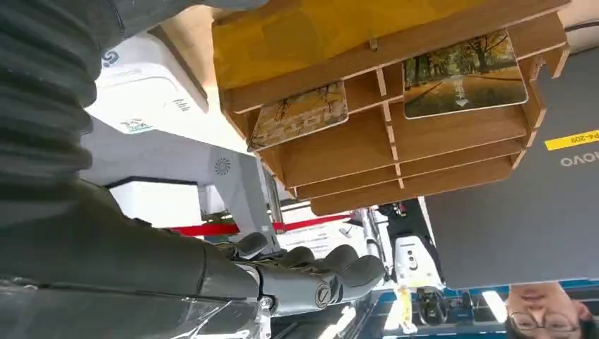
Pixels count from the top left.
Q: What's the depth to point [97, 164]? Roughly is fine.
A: It's roughly 270 centimetres from the lens.
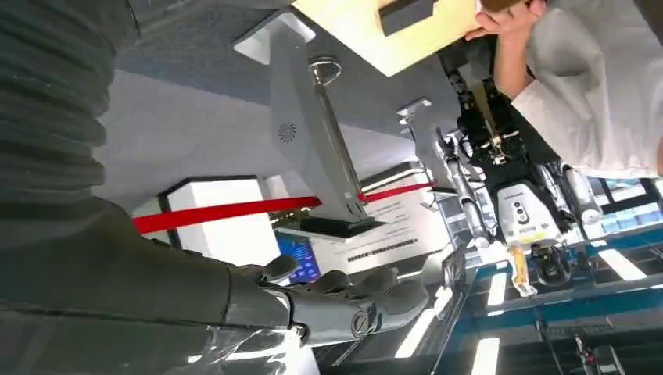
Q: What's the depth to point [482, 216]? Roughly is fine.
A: It's roughly 207 centimetres from the lens.
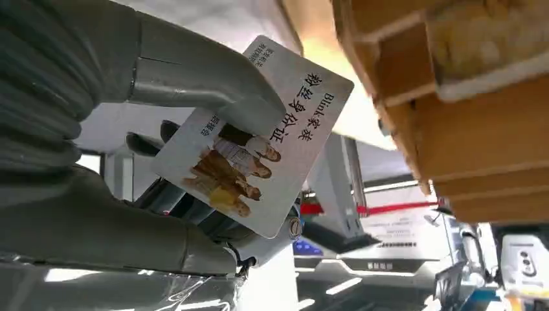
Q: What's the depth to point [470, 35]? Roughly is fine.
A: It's roughly 6 centimetres from the lens.
